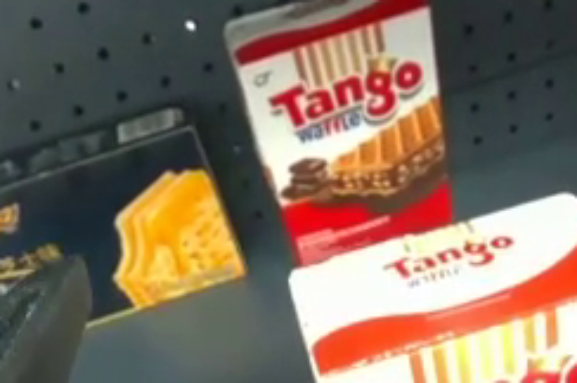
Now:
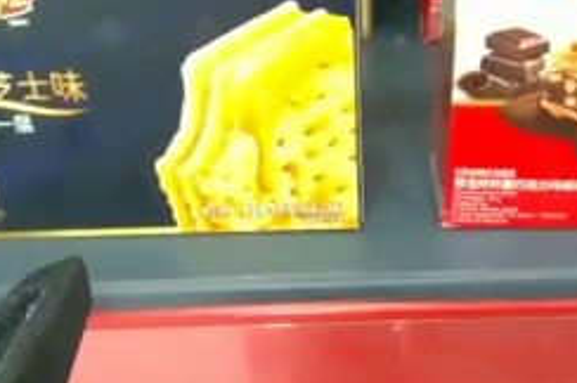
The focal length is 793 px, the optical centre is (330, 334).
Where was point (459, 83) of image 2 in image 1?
out of view
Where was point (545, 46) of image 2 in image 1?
out of view
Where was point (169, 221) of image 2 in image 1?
out of view
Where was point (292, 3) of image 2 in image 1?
out of view
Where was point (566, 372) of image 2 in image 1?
out of view
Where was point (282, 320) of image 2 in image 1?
out of view
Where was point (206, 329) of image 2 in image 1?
out of view
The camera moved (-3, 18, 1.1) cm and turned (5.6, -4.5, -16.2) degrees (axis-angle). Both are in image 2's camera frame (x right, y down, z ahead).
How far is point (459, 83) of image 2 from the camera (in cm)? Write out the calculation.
In image 1: out of view, so can't triangulate
Depth by eye ≈ 26.2 cm
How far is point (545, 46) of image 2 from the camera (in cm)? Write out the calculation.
In image 1: out of view, so can't triangulate
Depth by eye ≈ 25.3 cm
